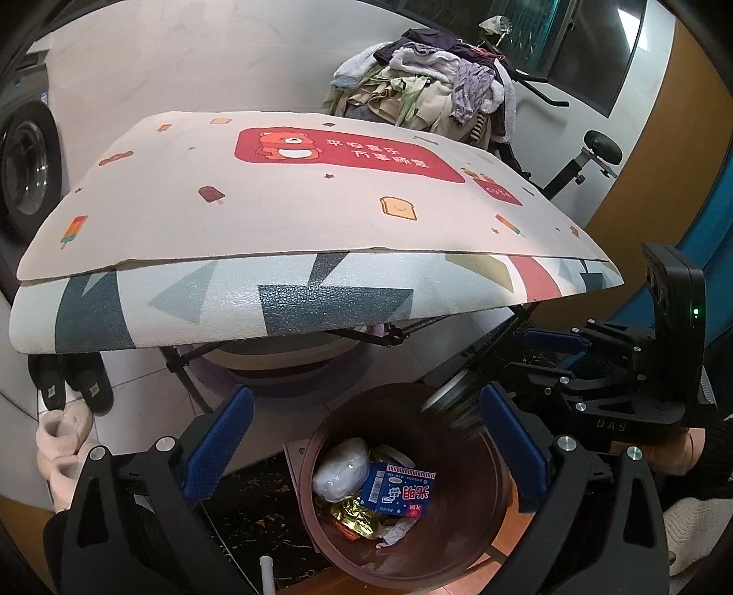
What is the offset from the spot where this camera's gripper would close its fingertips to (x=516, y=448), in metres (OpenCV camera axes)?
(0.053, 0.016, -0.052)

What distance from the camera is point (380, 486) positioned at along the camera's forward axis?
1.125 ft

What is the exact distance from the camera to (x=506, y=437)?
87 millimetres

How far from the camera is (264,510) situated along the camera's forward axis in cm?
43.8

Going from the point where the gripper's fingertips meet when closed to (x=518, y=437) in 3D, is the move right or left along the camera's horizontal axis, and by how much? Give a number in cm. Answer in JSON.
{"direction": "right", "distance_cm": 5.3}

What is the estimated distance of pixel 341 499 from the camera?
31.8cm

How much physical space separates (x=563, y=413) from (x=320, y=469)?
11.84 inches

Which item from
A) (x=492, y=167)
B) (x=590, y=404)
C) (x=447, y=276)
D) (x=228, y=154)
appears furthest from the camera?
(x=492, y=167)

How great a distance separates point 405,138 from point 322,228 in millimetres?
445

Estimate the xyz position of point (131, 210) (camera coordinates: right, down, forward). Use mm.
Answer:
(-232, -94, 198)

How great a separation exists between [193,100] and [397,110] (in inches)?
32.17

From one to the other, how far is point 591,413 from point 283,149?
1.450 feet

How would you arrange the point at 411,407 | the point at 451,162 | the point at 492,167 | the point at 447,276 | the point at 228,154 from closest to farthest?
the point at 447,276, the point at 228,154, the point at 411,407, the point at 451,162, the point at 492,167

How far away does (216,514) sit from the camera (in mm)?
399

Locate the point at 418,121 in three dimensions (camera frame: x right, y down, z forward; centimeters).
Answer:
(18.5, -62.5, 80.9)

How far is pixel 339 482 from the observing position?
314mm

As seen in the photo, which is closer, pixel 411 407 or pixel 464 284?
pixel 464 284

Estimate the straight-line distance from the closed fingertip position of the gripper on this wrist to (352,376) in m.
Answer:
0.605

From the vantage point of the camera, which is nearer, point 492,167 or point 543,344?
point 543,344

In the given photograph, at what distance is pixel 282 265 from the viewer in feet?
0.675

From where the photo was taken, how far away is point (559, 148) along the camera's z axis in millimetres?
1088

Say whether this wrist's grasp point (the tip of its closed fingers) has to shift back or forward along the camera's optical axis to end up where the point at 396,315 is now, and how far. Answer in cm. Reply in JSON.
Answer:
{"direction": "forward", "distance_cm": 8.7}

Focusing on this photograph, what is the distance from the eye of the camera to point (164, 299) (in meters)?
0.160

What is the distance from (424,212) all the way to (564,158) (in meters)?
1.446

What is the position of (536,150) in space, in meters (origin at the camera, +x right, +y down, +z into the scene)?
(0.979, -0.875, 1.207)

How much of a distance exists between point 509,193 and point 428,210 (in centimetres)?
29.8

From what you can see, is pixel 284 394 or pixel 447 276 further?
pixel 284 394
